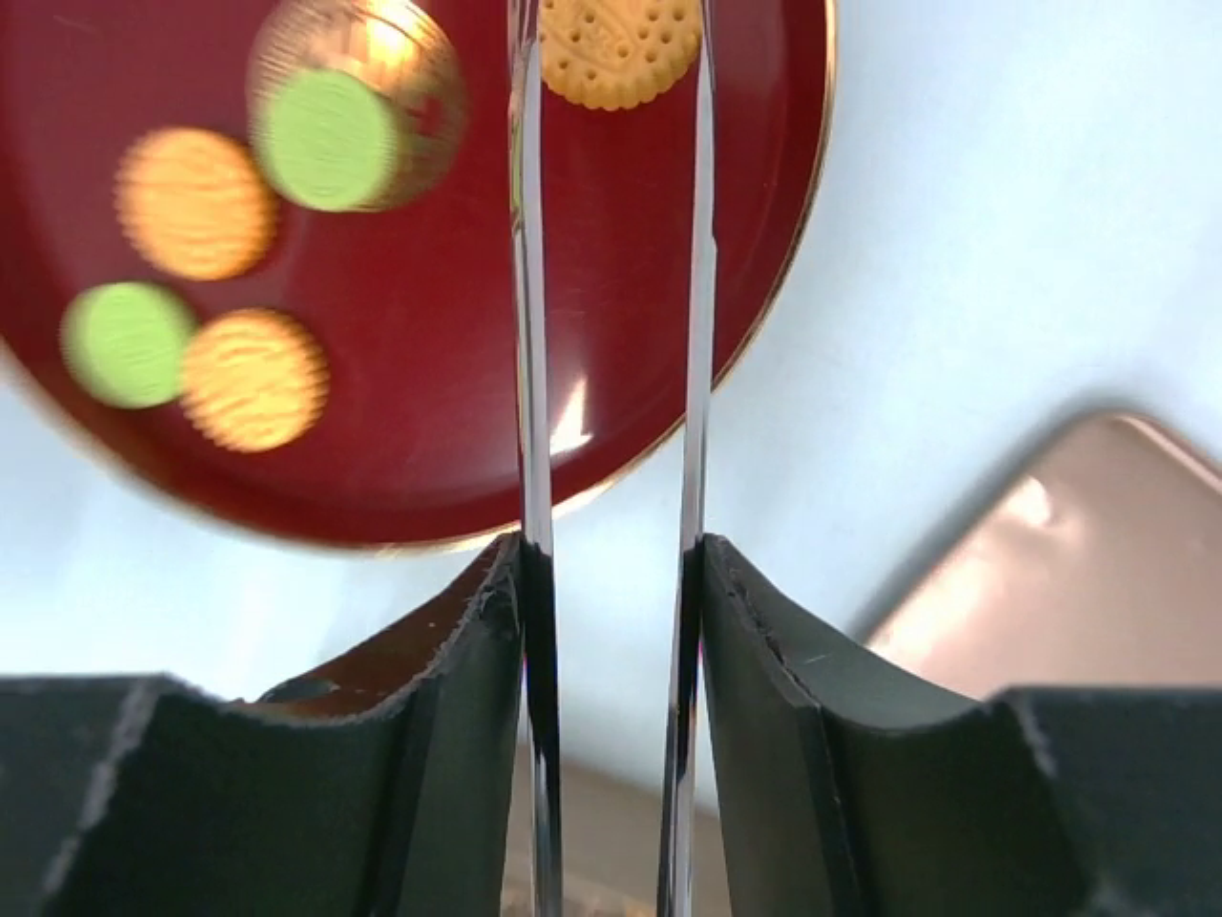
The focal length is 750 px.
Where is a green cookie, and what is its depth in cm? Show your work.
Position in the image: (125, 333)
Edge pixels: (127, 283), (127, 407)
Size in the image = 407 − 283 = 124 px
Physical size ≈ 4.4 cm
Distance from the camera = focal length × physical size / size in the image = 750 × 4.4 / 124 = 26.6 cm
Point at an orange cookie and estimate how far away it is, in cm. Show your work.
Position in the image: (193, 199)
Edge pixels: (196, 128), (196, 279)
Size in the image = 279 − 128 = 151 px
Physical size ≈ 4.9 cm
Distance from the camera = focal length × physical size / size in the image = 750 × 4.9 / 151 = 24.3 cm
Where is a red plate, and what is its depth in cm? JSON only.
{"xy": [409, 457], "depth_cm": 27.2}
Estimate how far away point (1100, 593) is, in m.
0.269
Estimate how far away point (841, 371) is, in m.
0.260
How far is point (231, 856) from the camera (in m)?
0.035
